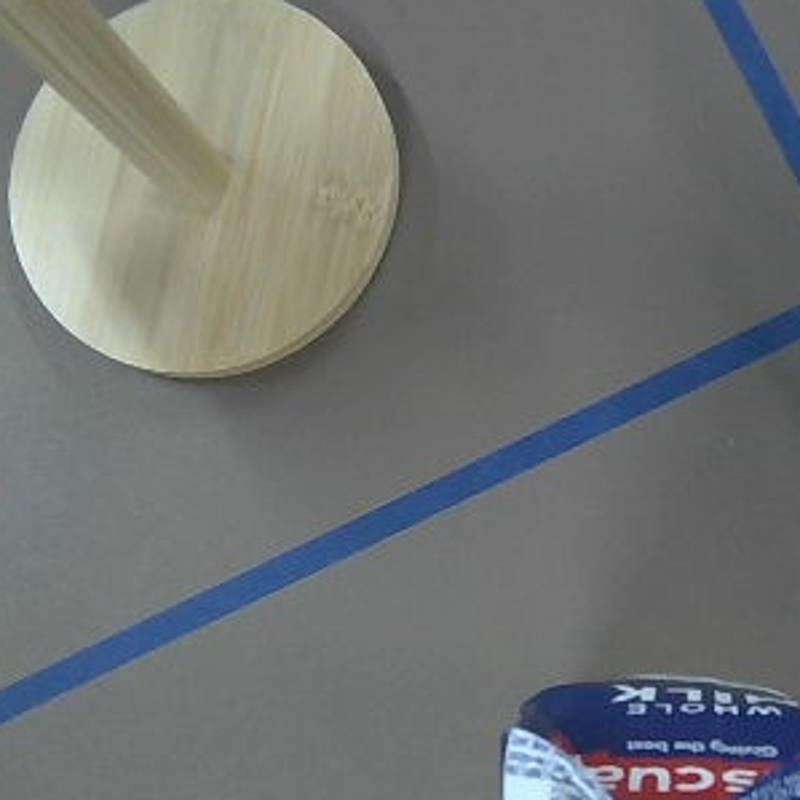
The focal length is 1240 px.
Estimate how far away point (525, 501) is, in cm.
39.4
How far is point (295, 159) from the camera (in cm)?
40.2
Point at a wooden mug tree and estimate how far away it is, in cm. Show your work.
Position in the image: (202, 177)
Edges: (14, 153), (318, 20)
Span in the image = √((318 − 14)² + (153 − 20)²) = 332 px
Real span ≈ 11.1 cm
Depth = focal length × real span ÷ span in the image = 1240 × 11.1 ÷ 332 = 41.5 cm
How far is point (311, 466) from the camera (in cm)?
40.3
